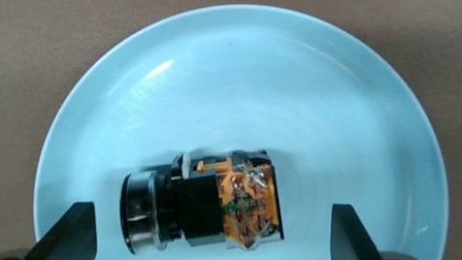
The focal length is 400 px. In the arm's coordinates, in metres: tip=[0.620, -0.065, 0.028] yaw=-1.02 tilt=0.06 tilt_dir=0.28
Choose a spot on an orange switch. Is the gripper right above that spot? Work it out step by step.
Orange switch: at (216, 200)
Spot straight below the gripper: (213, 224)
Gap right in the picture ≈ 0.001 m
Gap up in the picture ≈ 0.010 m
Picture right, in the arm's axes = (cos(yaw), sin(yaw)) = (cos(-1.02), sin(-1.02)) = (0.523, -0.852)
Picture up, in the arm's axes = (-sin(yaw), cos(yaw)) = (0.852, 0.523)
Move = gap right * picture right + gap up * picture up = 0.001 * (0.523, -0.852) + 0.010 * (0.852, 0.523) = (0.009, 0.004) m
Target = tip + move = (0.620, -0.065) + (0.009, 0.004) = (0.629, -0.061) m
Length of the move = sqrt(0.009^2 + 0.004^2) = 0.010 m
Lined up (within 0.02 m)? 0.010 < 0.02, so yes
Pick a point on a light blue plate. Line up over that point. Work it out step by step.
Light blue plate: at (245, 61)
Spot straight below the gripper: (213, 224)
Gap right in the picture ≈ 0.016 m
Gap up in the picture ≈ 0.068 m
Picture right, in the arm's axes = (cos(yaw), sin(yaw)) = (cos(-1.02), sin(-1.02)) = (0.523, -0.852)
Picture up, in the arm's axes = (-sin(yaw), cos(yaw)) = (0.852, 0.523)
Move = gap right * picture right + gap up * picture up = 0.016 * (0.523, -0.852) + 0.068 * (0.852, 0.523) = (0.066, 0.022) m
Target = tip + move = (0.620, -0.065) + (0.066, 0.022) = (0.686, -0.043) m
Length of the move = sqrt(0.066^2 + 0.022^2) = 0.070 m
Lined up before moving (within 0.02 m)? 0.070 >= 0.02, so no
